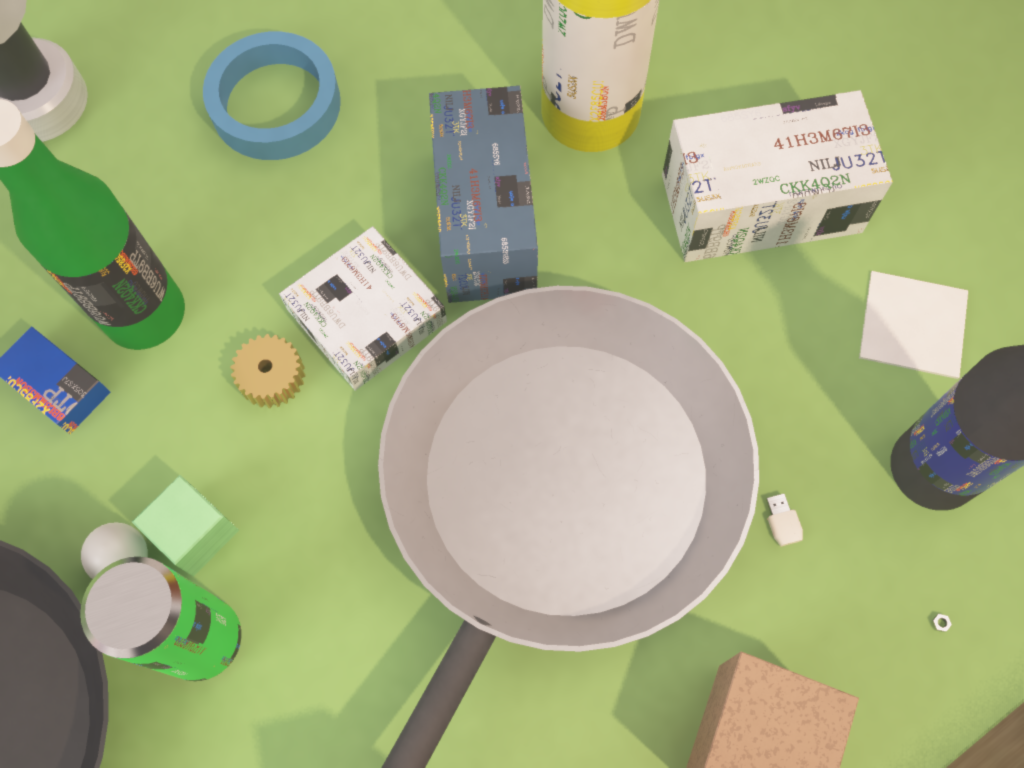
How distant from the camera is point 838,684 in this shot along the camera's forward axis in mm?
670

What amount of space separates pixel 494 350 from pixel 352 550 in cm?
16.5

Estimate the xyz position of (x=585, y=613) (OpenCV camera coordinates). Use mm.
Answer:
(47, 146, 683)

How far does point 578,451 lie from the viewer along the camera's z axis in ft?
2.368

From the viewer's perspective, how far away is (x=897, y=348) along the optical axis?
2.446ft

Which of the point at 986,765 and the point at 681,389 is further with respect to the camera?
the point at 986,765

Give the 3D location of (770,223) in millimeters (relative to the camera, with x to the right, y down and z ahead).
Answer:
(178, -111, 740)

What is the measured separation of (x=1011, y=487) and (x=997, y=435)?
0.507 feet

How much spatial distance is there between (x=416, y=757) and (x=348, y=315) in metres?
0.294

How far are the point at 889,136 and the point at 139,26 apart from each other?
1.943ft

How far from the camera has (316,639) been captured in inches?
26.94

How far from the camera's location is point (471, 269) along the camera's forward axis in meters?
0.720

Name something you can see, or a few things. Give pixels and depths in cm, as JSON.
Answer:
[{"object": "can", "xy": [159, 620], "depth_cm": 55.7}, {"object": "ball", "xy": [111, 546], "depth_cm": 66.8}]

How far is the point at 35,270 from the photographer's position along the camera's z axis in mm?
781

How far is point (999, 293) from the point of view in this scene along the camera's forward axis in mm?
762

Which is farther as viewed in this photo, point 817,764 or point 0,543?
point 0,543

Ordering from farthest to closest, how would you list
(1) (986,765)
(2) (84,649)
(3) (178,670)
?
(1) (986,765) → (2) (84,649) → (3) (178,670)

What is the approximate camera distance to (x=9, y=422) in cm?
74.0
